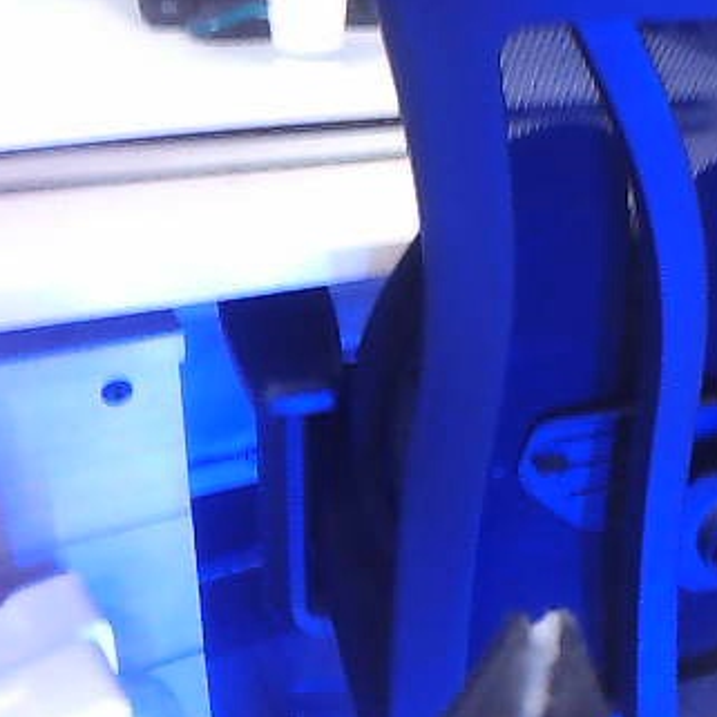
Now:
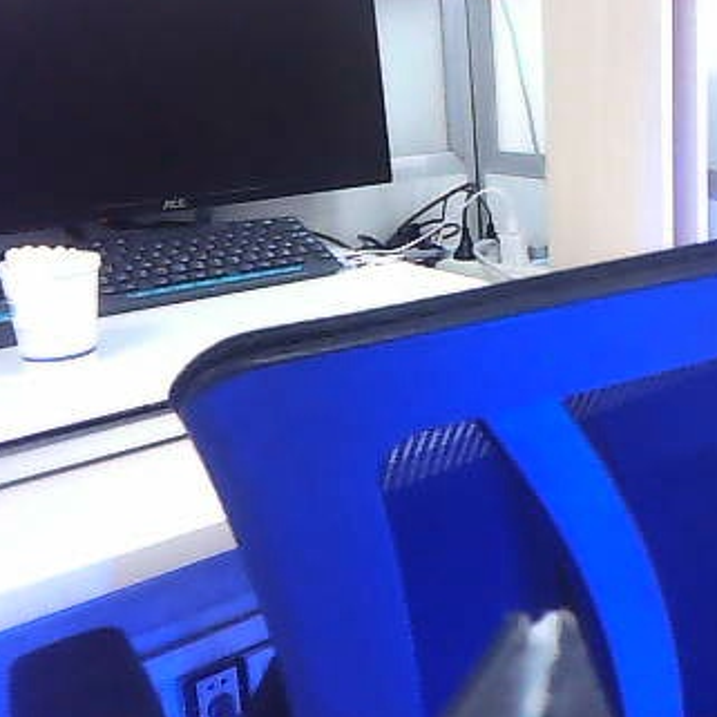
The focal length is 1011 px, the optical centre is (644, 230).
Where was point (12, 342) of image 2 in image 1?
[266, 36]
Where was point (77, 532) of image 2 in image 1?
[316, 219]
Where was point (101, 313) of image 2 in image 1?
[348, 21]
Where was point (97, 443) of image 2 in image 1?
[336, 143]
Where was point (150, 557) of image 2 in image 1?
[380, 254]
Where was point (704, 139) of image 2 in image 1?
out of view
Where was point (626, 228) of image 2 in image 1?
out of view
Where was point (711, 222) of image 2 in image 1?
out of view
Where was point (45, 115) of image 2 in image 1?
out of view
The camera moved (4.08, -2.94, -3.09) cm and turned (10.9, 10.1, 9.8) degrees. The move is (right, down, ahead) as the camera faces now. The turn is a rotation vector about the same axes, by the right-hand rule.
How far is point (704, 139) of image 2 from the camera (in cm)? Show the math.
Match in image 1: out of view, so can't triangulate
Depth by eye ≈ 110.6 cm
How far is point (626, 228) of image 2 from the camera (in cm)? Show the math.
Match in image 1: out of view, so can't triangulate
Depth by eye ≈ 114.3 cm
